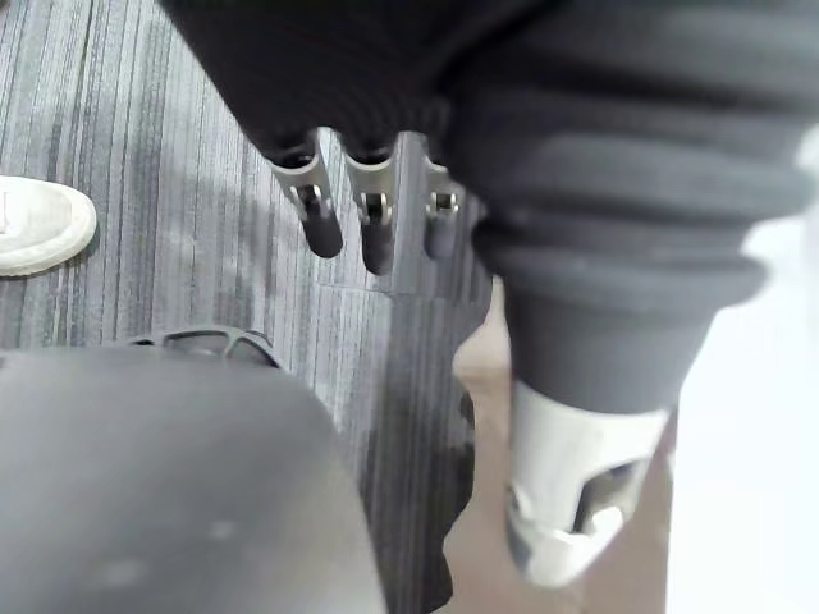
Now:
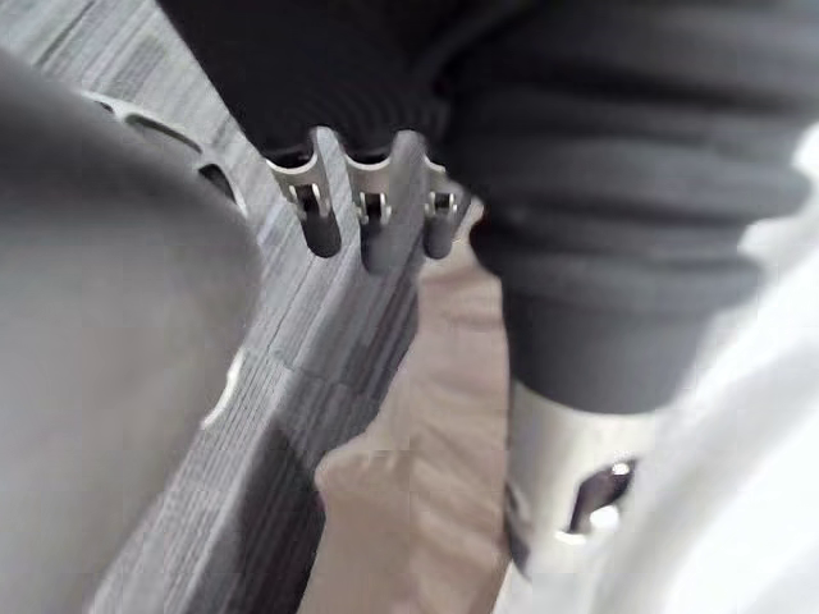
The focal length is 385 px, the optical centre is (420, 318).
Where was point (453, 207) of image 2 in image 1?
on the gripper
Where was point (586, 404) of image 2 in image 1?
on the gripper
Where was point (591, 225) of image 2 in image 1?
on the gripper
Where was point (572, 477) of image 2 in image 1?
on the gripper
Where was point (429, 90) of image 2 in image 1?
on the gripper
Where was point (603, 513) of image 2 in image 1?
on the gripper
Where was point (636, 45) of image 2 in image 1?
on the gripper
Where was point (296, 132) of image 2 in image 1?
on the gripper
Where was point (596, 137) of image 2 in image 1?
on the gripper
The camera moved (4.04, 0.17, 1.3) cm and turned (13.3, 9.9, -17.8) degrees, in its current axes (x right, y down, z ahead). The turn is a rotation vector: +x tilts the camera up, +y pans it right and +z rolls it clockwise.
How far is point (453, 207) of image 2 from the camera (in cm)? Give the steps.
In image 1: it moves with the camera, so can't triangulate
Depth by eye ≈ 14.3 cm
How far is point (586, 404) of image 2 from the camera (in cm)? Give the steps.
In image 1: it moves with the camera, so can't triangulate
Depth by eye ≈ 6.9 cm
